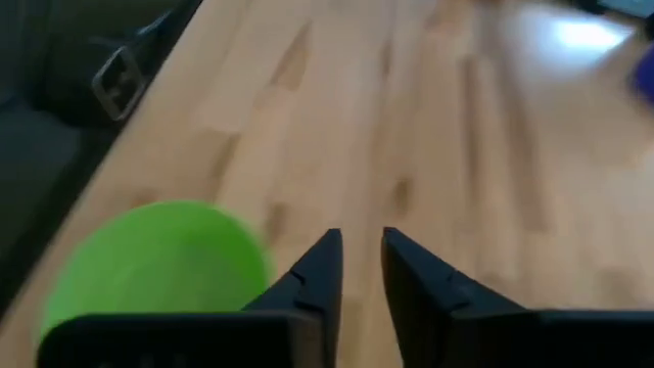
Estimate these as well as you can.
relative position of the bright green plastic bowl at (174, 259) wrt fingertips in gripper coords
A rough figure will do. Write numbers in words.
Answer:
twelve centimetres to the left / eight centimetres down / ten centimetres forward
